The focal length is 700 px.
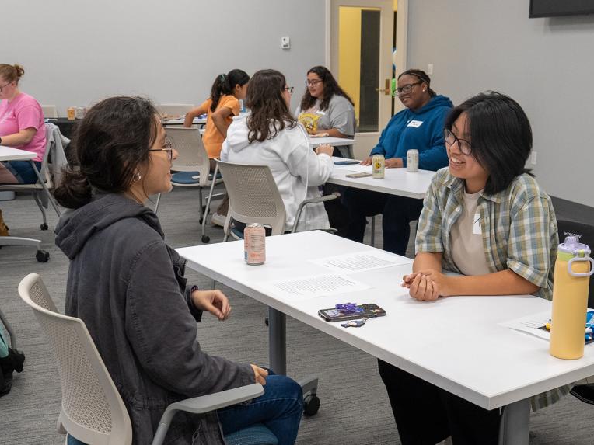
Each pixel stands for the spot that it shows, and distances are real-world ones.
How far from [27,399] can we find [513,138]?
2.11 meters

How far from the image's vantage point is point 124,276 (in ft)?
4.56

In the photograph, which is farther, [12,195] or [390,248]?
[12,195]

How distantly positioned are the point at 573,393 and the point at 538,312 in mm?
512

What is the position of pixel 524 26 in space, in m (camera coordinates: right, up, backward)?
(2.17, 1.88, -6.64)

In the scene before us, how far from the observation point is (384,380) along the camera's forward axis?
6.79 ft

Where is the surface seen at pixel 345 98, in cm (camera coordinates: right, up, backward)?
(42, 107, -603)

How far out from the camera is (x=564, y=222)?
212 centimetres

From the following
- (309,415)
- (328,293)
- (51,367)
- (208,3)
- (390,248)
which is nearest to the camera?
(328,293)

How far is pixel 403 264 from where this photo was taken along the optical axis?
2106mm

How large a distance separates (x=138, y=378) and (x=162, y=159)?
486 millimetres

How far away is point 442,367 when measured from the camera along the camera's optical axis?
4.44 ft

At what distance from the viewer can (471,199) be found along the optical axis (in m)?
2.01

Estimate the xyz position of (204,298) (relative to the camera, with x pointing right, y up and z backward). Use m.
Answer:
(-0.24, -0.20, -1.86)

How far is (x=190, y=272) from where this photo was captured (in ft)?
14.5

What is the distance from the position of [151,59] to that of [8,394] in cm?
614

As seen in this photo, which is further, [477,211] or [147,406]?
[477,211]

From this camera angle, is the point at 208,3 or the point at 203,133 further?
the point at 208,3

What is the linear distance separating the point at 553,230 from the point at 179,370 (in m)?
1.08

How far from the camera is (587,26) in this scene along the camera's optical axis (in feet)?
19.4

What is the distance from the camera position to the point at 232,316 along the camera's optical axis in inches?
146

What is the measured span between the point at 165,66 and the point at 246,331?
5659mm

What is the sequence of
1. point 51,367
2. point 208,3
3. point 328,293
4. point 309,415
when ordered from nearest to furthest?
point 328,293 < point 309,415 < point 51,367 < point 208,3
